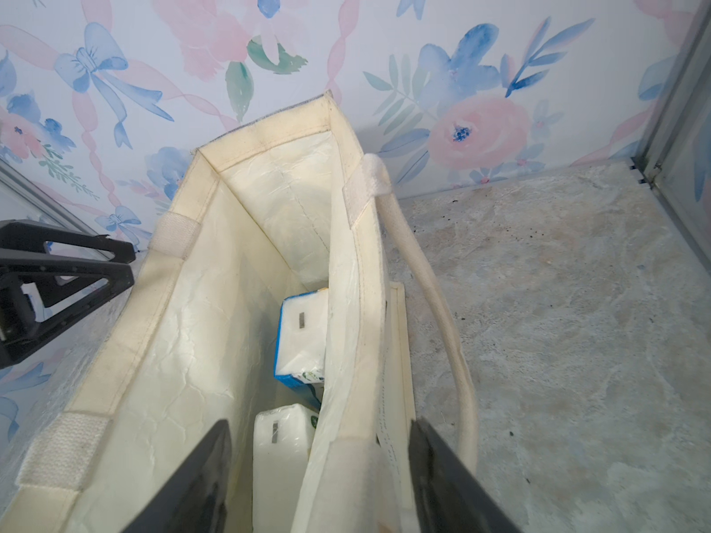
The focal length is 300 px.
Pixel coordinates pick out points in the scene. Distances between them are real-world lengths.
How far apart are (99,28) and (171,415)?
1.792 ft

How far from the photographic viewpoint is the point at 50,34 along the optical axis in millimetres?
422

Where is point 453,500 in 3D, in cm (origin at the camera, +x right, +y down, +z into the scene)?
(2.1, 4.8, 6.7)

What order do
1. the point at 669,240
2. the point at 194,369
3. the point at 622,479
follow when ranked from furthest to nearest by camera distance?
the point at 669,240 → the point at 622,479 → the point at 194,369

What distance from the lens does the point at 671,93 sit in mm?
438

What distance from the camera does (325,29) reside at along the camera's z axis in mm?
405

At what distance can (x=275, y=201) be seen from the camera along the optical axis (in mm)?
330

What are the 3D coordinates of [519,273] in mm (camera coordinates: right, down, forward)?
(223, 9, 437)

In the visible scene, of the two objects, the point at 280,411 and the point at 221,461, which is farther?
the point at 280,411

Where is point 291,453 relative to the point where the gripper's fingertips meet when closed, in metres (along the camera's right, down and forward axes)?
(-0.047, 0.098, 0.156)

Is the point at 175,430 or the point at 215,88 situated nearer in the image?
the point at 175,430

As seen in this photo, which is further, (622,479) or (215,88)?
(215,88)

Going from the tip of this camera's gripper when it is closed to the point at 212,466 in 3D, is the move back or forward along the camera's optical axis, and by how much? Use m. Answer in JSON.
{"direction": "back", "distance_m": 0.020}

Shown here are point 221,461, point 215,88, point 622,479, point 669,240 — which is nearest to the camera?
point 221,461

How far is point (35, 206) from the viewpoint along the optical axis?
662 mm

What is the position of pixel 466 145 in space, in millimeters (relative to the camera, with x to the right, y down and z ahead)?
(180, -187, 517)

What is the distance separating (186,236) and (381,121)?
1.186ft

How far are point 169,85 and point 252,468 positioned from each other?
0.544 m

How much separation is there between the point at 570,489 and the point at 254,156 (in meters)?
0.427

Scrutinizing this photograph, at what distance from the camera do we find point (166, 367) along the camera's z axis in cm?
22.1

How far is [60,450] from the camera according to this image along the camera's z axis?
0.164m

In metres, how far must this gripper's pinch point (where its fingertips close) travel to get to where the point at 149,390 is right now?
0.187

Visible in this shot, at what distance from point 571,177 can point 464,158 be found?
158 millimetres

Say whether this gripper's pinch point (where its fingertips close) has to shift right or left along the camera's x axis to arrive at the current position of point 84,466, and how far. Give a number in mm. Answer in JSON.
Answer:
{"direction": "left", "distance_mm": 156}

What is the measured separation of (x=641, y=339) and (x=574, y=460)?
0.481 feet

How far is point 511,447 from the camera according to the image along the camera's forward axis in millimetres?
332

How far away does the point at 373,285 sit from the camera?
15.6 centimetres
